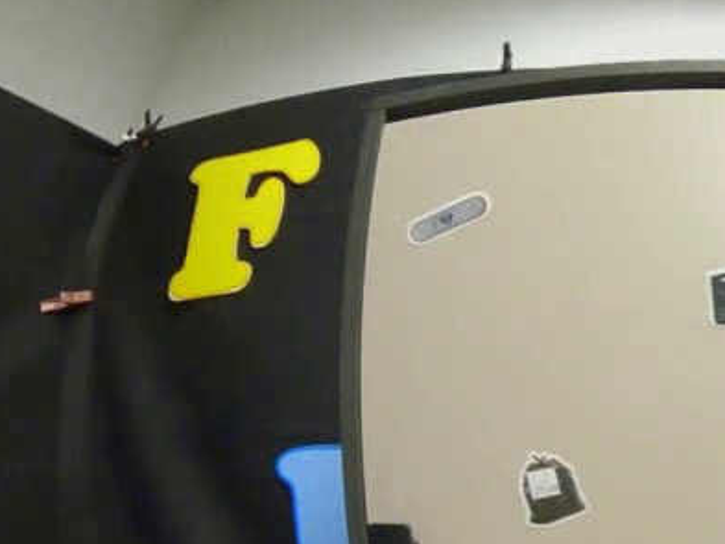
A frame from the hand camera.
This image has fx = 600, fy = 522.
The range from the camera to pixel x=272, y=500 is 87.7 cm.
Measured from the camera, the tall beige shoe cabinet door @ x=629, y=493 is 30.1 cm away.
The distance from the camera to pixel x=532, y=137 is 41.3 cm.
